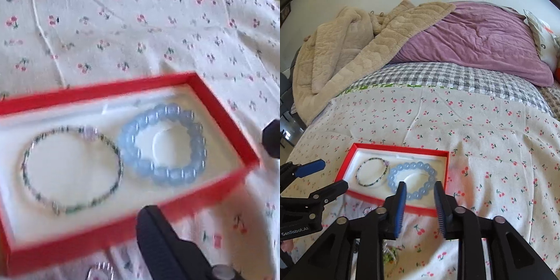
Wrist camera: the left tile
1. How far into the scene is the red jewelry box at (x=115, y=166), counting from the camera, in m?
0.194 meters.
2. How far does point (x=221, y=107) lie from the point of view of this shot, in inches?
9.4 inches.
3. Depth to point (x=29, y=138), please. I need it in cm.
18.4 centimeters.
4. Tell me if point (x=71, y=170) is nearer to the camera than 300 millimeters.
Yes.
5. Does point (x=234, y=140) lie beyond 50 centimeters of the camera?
No.
